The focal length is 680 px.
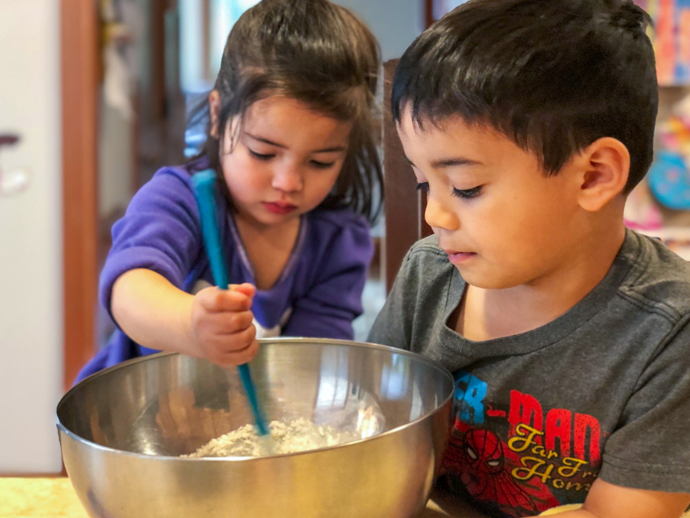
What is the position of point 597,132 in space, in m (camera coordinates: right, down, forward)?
(0.20, -0.10, 0.53)

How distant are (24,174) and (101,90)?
278mm

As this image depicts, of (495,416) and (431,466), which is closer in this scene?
(431,466)

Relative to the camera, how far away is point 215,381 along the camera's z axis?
27.5 inches

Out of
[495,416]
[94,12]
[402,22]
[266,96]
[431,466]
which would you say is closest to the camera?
[431,466]

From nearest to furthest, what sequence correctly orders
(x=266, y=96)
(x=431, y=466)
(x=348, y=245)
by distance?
(x=431, y=466)
(x=266, y=96)
(x=348, y=245)

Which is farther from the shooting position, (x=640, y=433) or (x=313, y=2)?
(x=313, y=2)

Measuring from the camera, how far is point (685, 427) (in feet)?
1.74

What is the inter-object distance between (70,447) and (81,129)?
127 centimetres

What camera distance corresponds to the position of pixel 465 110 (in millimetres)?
527

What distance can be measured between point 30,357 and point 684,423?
5.07 feet

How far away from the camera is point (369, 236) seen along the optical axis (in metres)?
1.12

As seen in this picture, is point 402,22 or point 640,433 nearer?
point 640,433

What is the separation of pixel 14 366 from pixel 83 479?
136 centimetres

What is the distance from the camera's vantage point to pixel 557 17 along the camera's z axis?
20.5 inches

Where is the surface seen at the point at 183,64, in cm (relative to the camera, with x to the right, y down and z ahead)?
(-39, -46, 163)

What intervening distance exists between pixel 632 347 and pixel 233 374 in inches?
15.0

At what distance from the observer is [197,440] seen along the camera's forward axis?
68 centimetres

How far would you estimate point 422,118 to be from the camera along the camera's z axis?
0.55 metres

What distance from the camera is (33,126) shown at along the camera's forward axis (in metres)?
1.63

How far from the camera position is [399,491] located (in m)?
0.48

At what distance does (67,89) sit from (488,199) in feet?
4.39

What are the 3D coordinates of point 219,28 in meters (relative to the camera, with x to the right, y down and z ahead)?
(-0.23, -0.42, 1.26)
